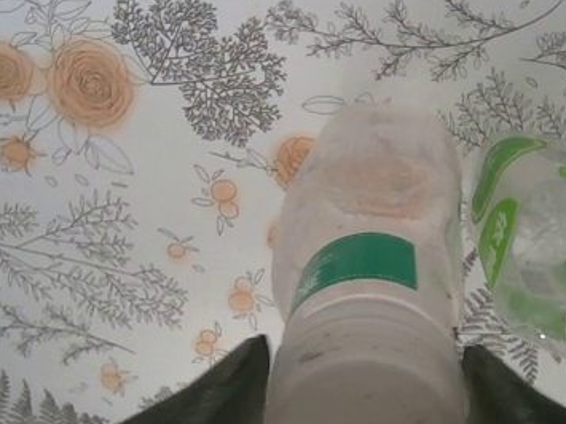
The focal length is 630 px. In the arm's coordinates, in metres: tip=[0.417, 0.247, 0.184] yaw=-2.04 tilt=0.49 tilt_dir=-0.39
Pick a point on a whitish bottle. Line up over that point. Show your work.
Whitish bottle: pixel (356, 262)
Spot straight below the gripper: (364, 352)
Error right in the image ≈ -0.002 m
Error up in the image ≈ 0.019 m
Image right, in the arm's axes = (cos(yaw), sin(yaw)) = (cos(-2.04), sin(-2.04)) = (-0.452, -0.892)
Image up, in the arm's axes = (-sin(yaw), cos(yaw)) = (0.892, -0.452)
Move = error right · image right + error up · image up = -0.002 · (-0.452, -0.892) + 0.019 · (0.892, -0.452) = (0.018, -0.007) m
New position = tip + move = (0.417, 0.247) + (0.018, -0.007) = (0.435, 0.240) m
Length of the move = √(0.018² + (-0.007)²) = 0.019 m
Lined up already (within 0.02 m)? 0.019 < 0.02, so yes
